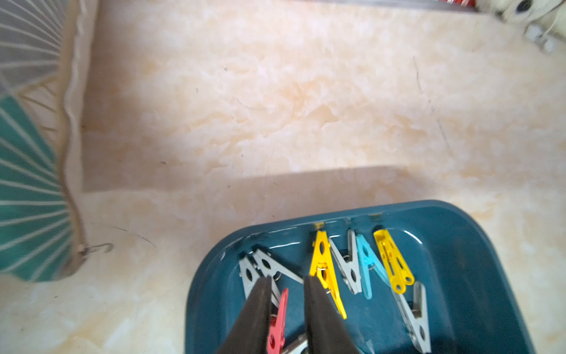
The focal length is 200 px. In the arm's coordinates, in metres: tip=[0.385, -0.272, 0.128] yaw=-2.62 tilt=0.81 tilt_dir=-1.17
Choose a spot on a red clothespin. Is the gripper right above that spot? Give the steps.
Red clothespin: at (276, 339)
Spot straight below the gripper: (273, 268)
Gap right in the picture ≈ 0.004 m
Gap up in the picture ≈ -0.054 m
Picture right, in the arm's axes = (cos(yaw), sin(yaw)) = (cos(-2.62), sin(-2.62)) = (-0.867, -0.498)
Picture up, in the arm's axes = (-sin(yaw), cos(yaw)) = (0.498, -0.867)
Move = gap right · picture right + gap up · picture up = 0.004 · (-0.867, -0.498) + (-0.054) · (0.498, -0.867) = (-0.030, 0.045) m
Goal = tip + move = (0.385, -0.272) + (-0.030, 0.045) = (0.355, -0.227) m
Distance to move = √((-0.030)² + 0.045²) = 0.054 m
Lined up (within 0.02 m)? 0.054 ≥ 0.02, so no
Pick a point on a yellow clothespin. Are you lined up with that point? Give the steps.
Yellow clothespin: at (401, 278)
Spot straight below the gripper: (273, 268)
Gap right in the picture ≈ 0.123 m
Gap up in the picture ≈ -0.009 m
Picture right, in the arm's axes = (cos(yaw), sin(yaw)) = (cos(-2.62), sin(-2.62)) = (-0.867, -0.498)
Picture up, in the arm's axes = (-sin(yaw), cos(yaw)) = (0.498, -0.867)
Move = gap right · picture right + gap up · picture up = 0.123 · (-0.867, -0.498) + (-0.009) · (0.498, -0.867) = (-0.111, -0.053) m
Goal = tip + move = (0.385, -0.272) + (-0.111, -0.053) = (0.274, -0.325) m
Distance to move = √((-0.111)² + (-0.053)²) = 0.123 m
Lined up (within 0.02 m)? 0.123 ≥ 0.02, so no
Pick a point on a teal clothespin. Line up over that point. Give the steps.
Teal clothespin: at (370, 262)
Spot straight below the gripper: (273, 268)
Gap right in the picture ≈ 0.098 m
Gap up in the picture ≈ 0.004 m
Picture right, in the arm's axes = (cos(yaw), sin(yaw)) = (cos(-2.62), sin(-2.62)) = (-0.867, -0.498)
Picture up, in the arm's axes = (-sin(yaw), cos(yaw)) = (0.498, -0.867)
Move = gap right · picture right + gap up · picture up = 0.098 · (-0.867, -0.498) + 0.004 · (0.498, -0.867) = (-0.083, -0.052) m
Goal = tip + move = (0.385, -0.272) + (-0.083, -0.052) = (0.302, -0.324) m
Distance to move = √((-0.083)² + (-0.052)²) = 0.098 m
Lined up before moving (within 0.02 m)? 0.098 ≥ 0.02, so no
